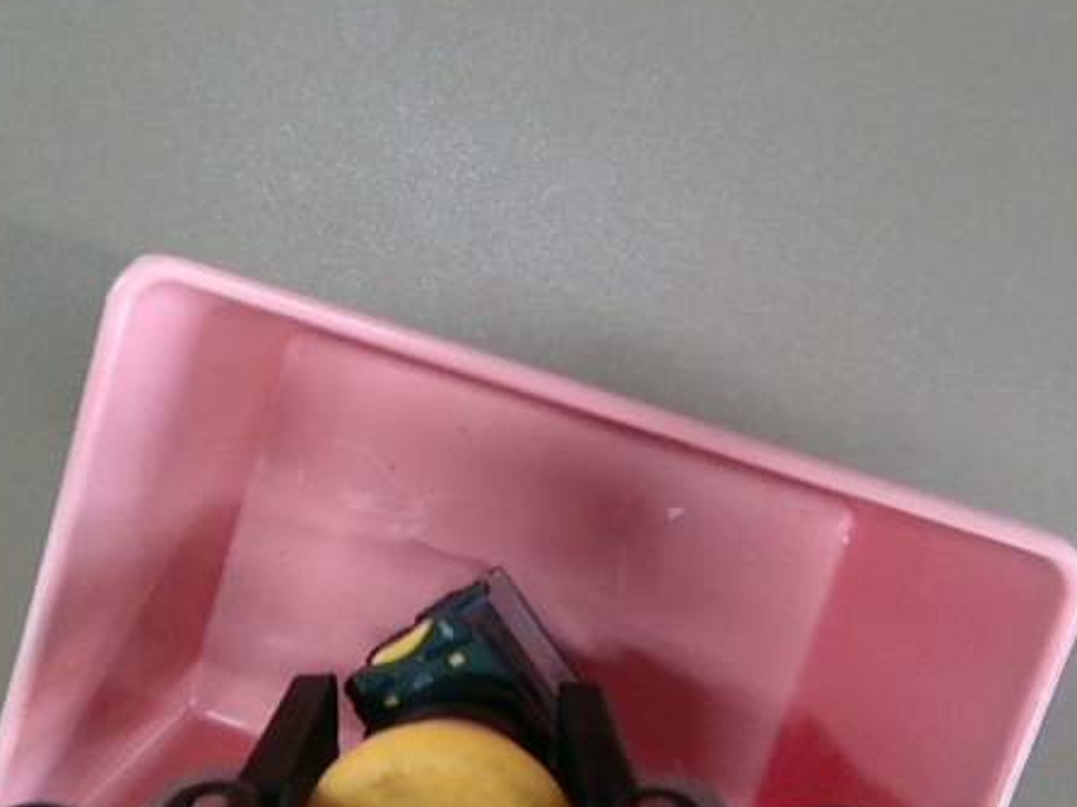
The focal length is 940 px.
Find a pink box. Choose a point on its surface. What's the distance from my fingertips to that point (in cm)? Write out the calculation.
Where the fingertips would meet: at (455, 735), depth ≈ 16.4 cm
Pink box: at (808, 634), depth ≈ 20.2 cm
Forward = object depth - fingertip depth = 20.2 - 16.4 = 3.8 cm
Right of the fingertips ≈ 7.4 cm
Down from the fingertips ≈ -0.8 cm
Distance = √(forward² + right² + down²) = √(3.8² + 7.4² + (-0.8)²) = 8.4 cm
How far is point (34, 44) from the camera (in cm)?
19.5
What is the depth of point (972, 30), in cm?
19.1
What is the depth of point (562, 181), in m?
0.196
